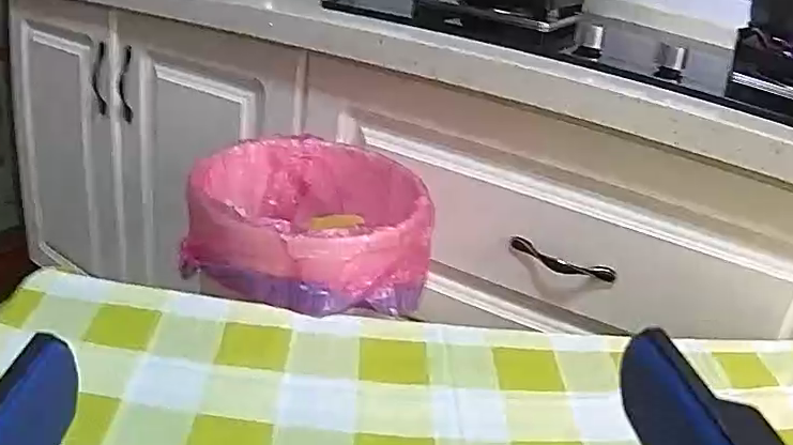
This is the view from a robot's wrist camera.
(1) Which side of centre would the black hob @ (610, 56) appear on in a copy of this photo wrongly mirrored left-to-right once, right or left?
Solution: Left
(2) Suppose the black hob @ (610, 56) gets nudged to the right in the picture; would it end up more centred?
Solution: No
